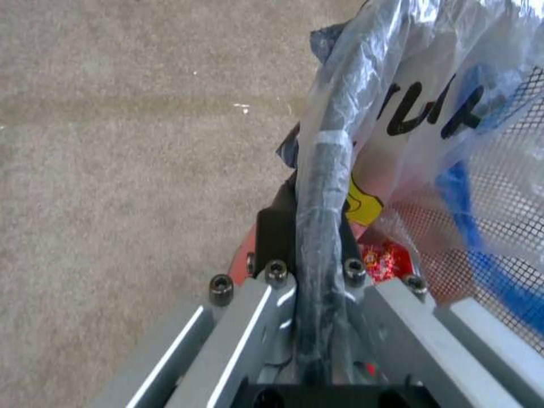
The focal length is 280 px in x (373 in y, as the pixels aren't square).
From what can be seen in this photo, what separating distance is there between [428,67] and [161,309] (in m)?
0.388

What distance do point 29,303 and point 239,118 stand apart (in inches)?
15.44

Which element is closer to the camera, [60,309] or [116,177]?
[60,309]

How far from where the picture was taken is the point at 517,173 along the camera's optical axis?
6.89 inches

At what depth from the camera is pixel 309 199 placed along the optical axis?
100 mm

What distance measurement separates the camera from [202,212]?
0.465 metres

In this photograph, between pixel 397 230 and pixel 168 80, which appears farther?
pixel 168 80

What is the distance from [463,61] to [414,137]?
1.32 inches

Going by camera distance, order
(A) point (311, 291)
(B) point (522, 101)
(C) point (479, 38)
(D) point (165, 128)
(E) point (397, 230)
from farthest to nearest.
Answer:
(D) point (165, 128)
(E) point (397, 230)
(B) point (522, 101)
(C) point (479, 38)
(A) point (311, 291)

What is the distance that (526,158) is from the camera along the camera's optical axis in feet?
0.549

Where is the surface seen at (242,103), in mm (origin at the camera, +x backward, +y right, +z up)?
(-574, -60, 154)

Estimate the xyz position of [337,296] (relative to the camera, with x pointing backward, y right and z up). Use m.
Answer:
(-0.092, 0.022, -0.023)

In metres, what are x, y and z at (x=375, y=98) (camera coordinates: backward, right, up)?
(-0.114, 0.043, 0.032)

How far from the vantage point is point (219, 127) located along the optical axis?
536 mm

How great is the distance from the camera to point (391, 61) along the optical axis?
0.375 ft

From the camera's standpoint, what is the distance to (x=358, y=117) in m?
0.107

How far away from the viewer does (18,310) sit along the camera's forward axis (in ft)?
1.150

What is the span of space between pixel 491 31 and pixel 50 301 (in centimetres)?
48.5

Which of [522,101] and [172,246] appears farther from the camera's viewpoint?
[172,246]

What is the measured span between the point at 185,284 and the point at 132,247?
0.295ft

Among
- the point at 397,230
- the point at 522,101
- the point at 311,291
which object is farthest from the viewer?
the point at 397,230

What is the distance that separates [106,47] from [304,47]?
0.435 m

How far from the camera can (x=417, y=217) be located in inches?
8.37
